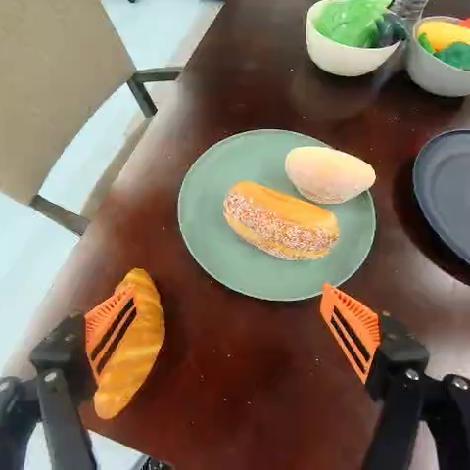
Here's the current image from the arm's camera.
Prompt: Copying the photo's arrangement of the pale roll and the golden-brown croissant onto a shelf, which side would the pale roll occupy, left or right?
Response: Right.

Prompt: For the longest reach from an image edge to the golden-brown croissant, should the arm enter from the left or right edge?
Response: Right.

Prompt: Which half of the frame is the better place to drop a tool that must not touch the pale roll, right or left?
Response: Left.

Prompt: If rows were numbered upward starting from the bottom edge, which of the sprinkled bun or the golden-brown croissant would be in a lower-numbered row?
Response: The golden-brown croissant.

